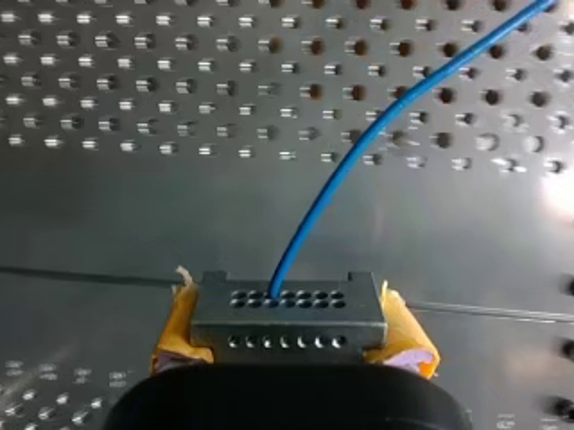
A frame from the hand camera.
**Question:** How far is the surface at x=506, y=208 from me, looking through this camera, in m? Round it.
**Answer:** Approx. 0.25 meters.

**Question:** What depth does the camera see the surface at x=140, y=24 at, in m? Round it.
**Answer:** Approx. 0.26 meters.

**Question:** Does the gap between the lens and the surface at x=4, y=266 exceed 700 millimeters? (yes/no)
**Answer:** No.

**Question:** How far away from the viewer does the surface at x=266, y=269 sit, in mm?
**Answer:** Approx. 269 millimeters.

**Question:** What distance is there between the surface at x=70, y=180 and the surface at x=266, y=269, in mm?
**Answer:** Approx. 110 millimeters.

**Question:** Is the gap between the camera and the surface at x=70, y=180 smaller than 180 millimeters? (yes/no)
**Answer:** No.

